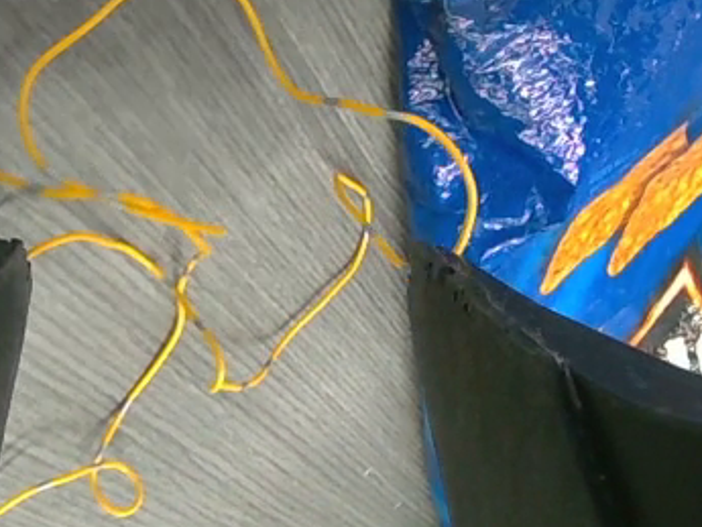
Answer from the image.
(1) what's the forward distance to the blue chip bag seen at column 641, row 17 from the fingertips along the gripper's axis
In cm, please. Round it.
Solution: 5cm.
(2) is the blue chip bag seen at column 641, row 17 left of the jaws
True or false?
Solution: False.
